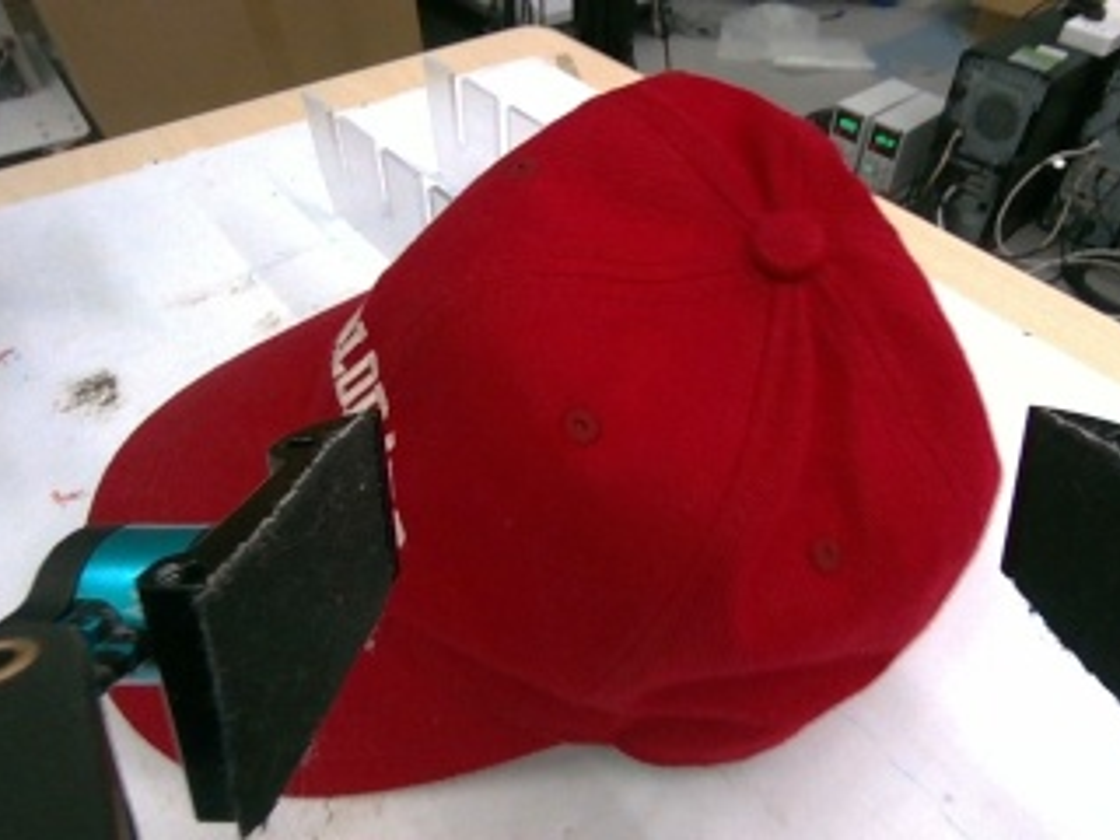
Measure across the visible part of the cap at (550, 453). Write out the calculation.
Real size ≈ 14.9 cm
Opposite edges: (405, 253), (762, 747)
Size in the image = √((762 − 405)² + (747 − 253)²) = 609 px
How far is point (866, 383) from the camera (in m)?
0.171
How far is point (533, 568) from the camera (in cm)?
15.7
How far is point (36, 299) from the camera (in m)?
0.350
